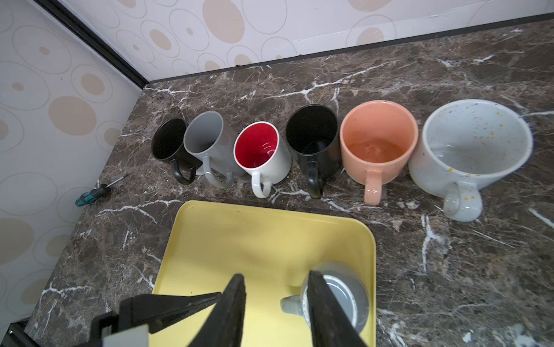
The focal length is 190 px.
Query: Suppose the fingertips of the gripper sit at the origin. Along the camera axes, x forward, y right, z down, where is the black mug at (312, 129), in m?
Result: (0.243, 0.064, -0.119)
